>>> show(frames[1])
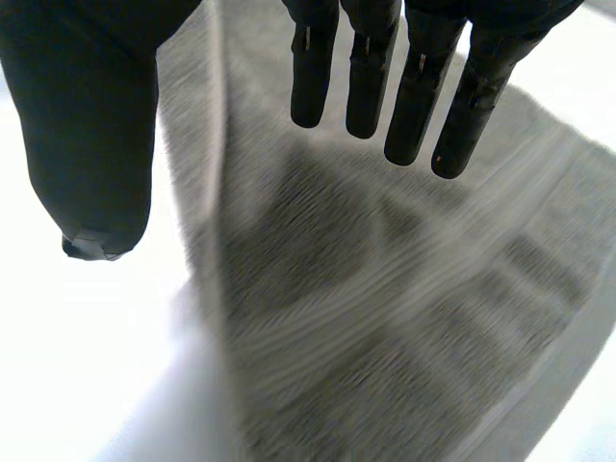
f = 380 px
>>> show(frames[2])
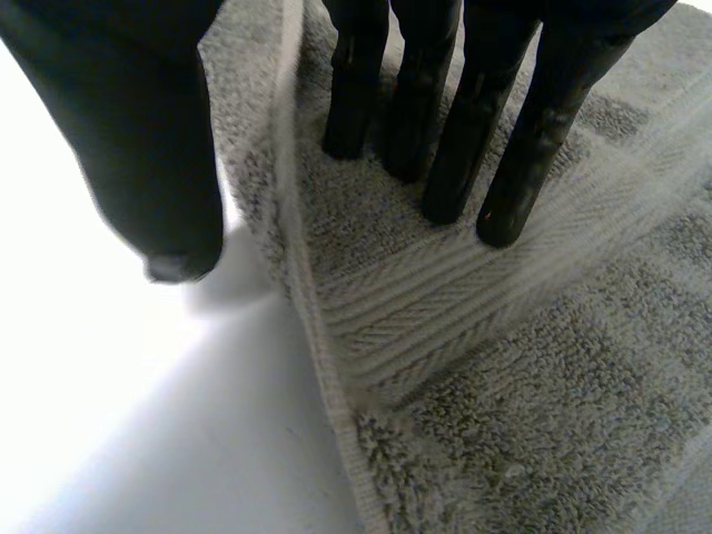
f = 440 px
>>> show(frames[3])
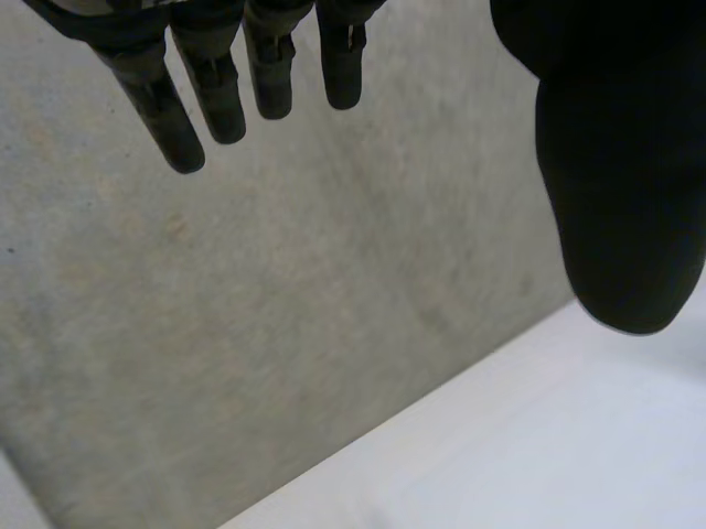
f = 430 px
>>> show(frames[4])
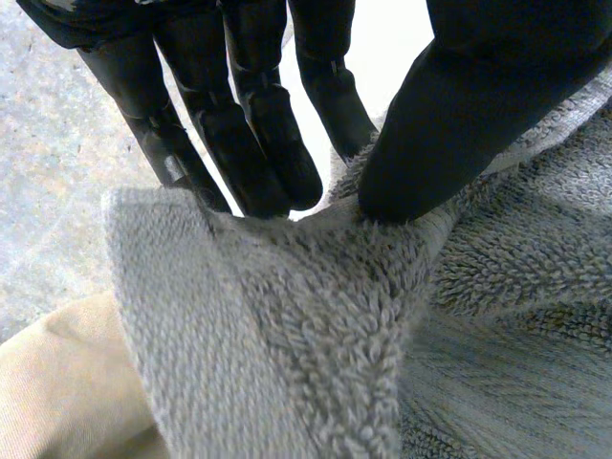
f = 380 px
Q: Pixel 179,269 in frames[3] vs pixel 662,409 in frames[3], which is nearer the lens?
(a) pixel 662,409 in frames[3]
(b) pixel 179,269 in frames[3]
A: a
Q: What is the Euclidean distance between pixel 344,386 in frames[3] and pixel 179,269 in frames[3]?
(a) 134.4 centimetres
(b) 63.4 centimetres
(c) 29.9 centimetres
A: c
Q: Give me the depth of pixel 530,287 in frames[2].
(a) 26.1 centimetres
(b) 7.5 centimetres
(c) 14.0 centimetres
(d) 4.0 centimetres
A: c
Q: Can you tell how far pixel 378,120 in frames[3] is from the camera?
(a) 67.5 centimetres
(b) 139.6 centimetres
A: a
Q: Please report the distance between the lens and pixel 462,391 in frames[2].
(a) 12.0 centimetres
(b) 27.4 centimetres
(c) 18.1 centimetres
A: a
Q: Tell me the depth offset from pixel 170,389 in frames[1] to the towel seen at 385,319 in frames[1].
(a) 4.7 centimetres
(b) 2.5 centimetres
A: b
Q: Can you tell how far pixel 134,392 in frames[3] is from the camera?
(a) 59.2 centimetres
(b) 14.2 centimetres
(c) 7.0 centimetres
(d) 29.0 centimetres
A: a
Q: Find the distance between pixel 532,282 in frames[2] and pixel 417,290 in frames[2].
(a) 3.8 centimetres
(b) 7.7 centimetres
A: a
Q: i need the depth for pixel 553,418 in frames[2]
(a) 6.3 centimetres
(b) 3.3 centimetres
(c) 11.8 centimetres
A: c
